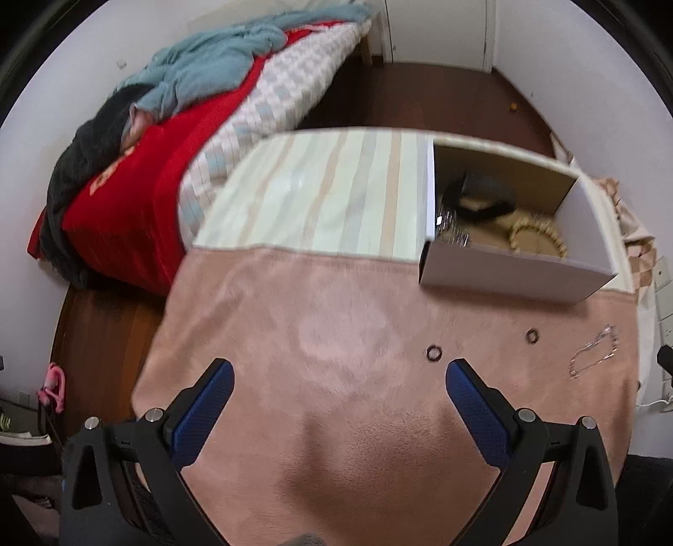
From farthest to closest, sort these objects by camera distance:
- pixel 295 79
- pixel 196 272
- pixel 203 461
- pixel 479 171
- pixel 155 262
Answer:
pixel 295 79 → pixel 155 262 → pixel 196 272 → pixel 479 171 → pixel 203 461

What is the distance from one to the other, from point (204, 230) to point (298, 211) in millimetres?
126

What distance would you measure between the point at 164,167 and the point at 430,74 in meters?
1.90

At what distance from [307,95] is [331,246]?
0.45 meters

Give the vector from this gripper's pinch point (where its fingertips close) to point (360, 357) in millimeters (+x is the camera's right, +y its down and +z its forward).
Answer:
(18, 23, 69)

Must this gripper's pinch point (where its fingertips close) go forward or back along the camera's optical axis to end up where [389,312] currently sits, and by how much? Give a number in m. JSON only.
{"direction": "forward", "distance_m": 0.081}

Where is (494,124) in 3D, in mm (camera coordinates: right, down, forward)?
(813, -840, 965)

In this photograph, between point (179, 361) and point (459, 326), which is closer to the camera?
point (459, 326)

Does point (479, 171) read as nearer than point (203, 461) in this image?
No

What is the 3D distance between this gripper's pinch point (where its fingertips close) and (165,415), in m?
0.09

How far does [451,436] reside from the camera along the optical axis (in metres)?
0.16

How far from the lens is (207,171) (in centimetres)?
31.6

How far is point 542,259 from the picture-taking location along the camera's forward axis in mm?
137

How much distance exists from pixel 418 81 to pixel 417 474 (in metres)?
1.91

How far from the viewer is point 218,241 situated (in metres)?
0.28

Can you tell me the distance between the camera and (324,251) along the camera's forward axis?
246mm

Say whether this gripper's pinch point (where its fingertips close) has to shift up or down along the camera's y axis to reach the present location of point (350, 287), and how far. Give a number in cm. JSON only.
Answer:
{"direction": "up", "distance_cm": 3.3}

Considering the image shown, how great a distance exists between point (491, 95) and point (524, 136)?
0.52m

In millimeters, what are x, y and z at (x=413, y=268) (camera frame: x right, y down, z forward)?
(67, -15, 225)

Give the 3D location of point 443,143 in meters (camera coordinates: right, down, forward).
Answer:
(0.096, -0.130, 0.198)

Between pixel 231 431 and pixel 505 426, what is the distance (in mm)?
211

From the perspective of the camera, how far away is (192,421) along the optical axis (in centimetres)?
6.7

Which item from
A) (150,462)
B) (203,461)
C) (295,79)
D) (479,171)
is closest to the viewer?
(150,462)

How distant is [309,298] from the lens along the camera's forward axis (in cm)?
22.8

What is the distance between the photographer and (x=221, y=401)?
93mm

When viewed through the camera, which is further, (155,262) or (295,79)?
(295,79)

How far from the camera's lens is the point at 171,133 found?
361mm
